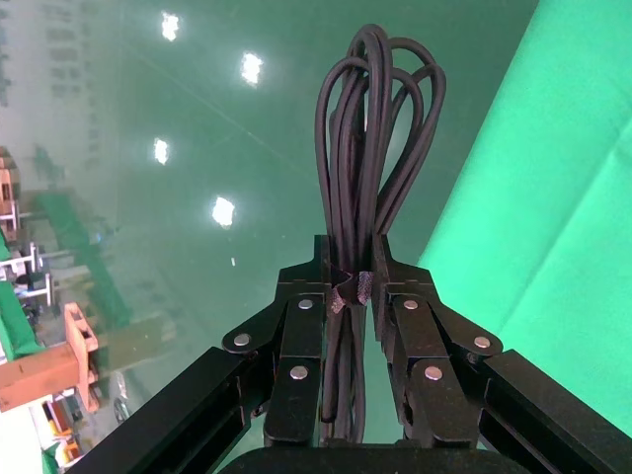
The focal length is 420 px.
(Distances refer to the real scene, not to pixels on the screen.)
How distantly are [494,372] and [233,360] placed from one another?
0.196 feet

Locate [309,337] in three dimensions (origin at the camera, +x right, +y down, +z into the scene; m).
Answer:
(-0.002, 0.025, 0.104)

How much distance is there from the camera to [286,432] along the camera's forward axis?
79 millimetres

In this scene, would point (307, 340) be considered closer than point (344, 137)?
Yes

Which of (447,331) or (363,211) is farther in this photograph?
(363,211)

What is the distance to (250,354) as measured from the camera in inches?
4.01

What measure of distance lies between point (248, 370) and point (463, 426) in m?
0.049

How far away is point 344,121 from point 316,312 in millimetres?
68

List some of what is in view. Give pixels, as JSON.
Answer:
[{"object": "data cable", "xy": [372, 148]}]

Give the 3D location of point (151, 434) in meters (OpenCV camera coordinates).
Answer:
(-0.031, 0.037, 0.081)

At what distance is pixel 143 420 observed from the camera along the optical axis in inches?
3.31

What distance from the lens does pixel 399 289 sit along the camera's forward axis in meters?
0.127

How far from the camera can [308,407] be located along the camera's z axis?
0.277ft

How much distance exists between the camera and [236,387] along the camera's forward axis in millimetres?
98

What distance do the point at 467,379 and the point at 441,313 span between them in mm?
19

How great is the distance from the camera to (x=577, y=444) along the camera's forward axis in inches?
3.10

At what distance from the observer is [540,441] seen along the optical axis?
8.6cm
